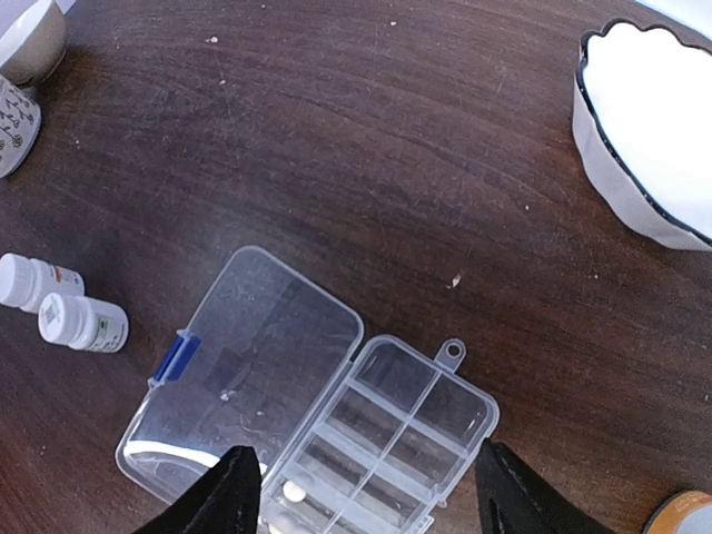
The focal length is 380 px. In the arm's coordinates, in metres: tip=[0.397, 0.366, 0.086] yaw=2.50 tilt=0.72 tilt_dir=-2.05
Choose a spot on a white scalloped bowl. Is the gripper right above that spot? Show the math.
White scalloped bowl: at (643, 83)
Where the gripper would land: (389, 429)
Error right in the image: about 0.165 m
Error up in the image: about 0.173 m
Image right, in the arm's axes = (cos(yaw), sin(yaw)) = (cos(2.50), sin(2.50)) = (-0.801, 0.598)
Image up, in the arm's axes = (-sin(yaw), cos(yaw)) = (-0.598, -0.801)
Move = error right * image right + error up * image up = 0.165 * (-0.801, 0.598) + 0.173 * (-0.598, -0.801) = (-0.236, -0.040) m
New position = tip + move = (0.397, 0.366) + (-0.236, -0.040) = (0.161, 0.326) m
Length of the move = sqrt((-0.236)^2 + (-0.040)^2) = 0.239 m
Lined up (within 0.02 m)? 0.239 >= 0.02, so no
